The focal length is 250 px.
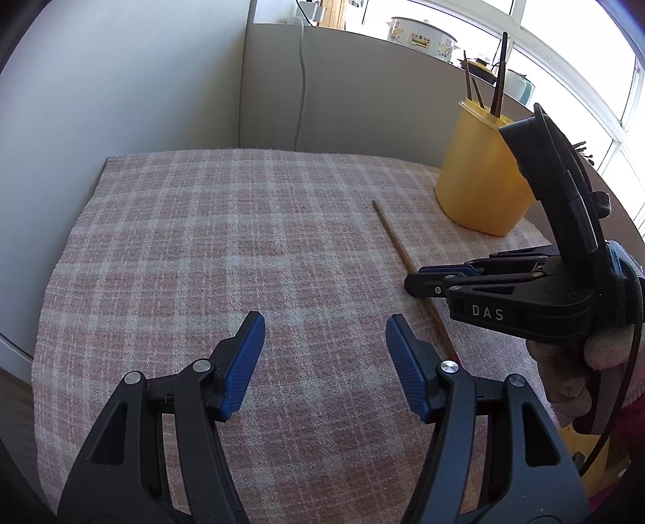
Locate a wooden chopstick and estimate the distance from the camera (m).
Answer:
(392,238), 0.232 m

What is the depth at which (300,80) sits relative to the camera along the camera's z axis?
0.390m

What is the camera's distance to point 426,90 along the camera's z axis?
337mm

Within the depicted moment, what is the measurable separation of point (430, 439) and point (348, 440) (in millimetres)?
56

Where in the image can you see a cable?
(304,80)

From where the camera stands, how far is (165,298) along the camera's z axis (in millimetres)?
147

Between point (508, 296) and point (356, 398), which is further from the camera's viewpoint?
point (356, 398)

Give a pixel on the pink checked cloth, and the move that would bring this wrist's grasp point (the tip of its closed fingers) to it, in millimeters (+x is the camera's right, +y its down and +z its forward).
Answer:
[200,242], offset (-99, -46, 54)

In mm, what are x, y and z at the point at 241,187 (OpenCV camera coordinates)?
(-83, -70, 239)

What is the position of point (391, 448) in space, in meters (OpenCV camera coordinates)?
(0.041, 0.116, 0.112)

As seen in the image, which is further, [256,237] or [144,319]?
[256,237]

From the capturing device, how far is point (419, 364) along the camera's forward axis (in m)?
0.077

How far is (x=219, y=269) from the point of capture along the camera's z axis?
0.173 m

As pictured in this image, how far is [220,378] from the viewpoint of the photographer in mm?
69

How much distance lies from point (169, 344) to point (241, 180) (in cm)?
18.0

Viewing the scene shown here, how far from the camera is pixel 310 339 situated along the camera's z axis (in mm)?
154

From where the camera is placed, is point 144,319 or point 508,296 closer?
point 508,296

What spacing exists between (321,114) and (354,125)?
0.069 metres

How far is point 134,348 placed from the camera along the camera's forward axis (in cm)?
11.9

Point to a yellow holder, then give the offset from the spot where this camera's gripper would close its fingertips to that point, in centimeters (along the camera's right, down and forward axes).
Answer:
[479, 173], offset (16.9, -12.3, 8.8)

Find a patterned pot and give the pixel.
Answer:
[424,36]

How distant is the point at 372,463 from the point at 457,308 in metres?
0.102
